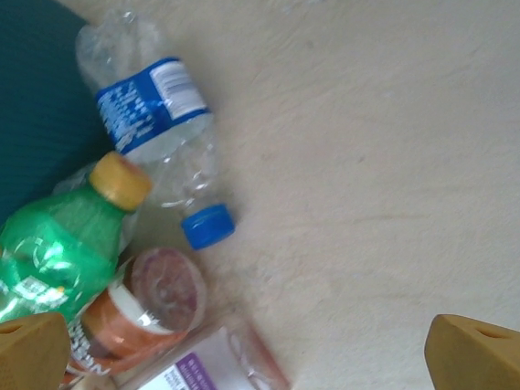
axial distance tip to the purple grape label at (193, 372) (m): 0.069
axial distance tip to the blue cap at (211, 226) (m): 0.117
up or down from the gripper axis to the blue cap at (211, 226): down
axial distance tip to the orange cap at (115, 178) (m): 0.095
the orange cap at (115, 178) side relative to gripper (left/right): left
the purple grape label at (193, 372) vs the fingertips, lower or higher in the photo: lower
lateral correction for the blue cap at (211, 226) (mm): left 22
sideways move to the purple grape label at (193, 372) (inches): left 1.2
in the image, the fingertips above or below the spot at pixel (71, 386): above
